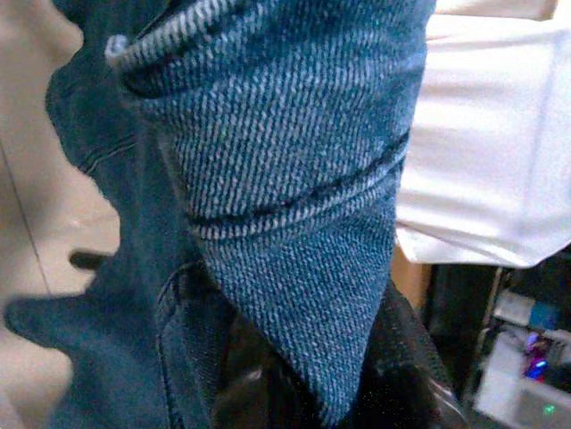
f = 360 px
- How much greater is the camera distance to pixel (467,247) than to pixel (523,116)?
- 13.7 centimetres.
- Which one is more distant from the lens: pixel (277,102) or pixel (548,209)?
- Pixel (548,209).
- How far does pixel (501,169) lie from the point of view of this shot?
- 51.4 centimetres.
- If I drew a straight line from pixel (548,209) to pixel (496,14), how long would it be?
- 27.6 centimetres.
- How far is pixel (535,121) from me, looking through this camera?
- 46.1 centimetres.
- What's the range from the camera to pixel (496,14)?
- 45.8 centimetres.
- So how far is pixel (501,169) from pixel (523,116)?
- 7.9 centimetres.
